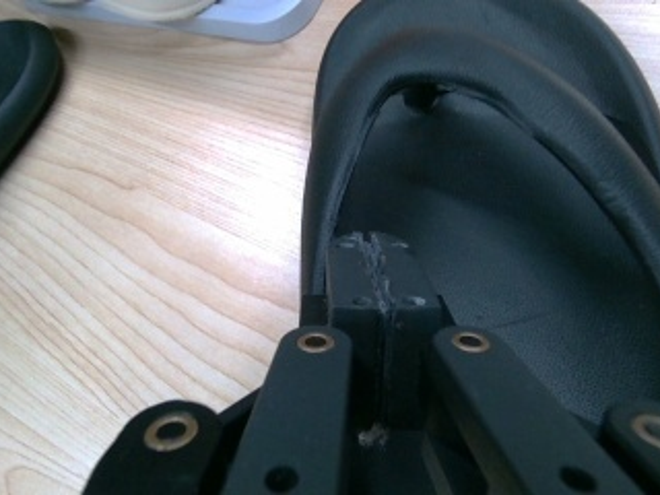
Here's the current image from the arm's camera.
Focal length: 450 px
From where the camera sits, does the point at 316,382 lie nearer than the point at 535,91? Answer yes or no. yes
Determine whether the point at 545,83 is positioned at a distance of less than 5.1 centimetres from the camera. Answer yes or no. no
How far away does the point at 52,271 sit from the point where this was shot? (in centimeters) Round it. 22 centimetres
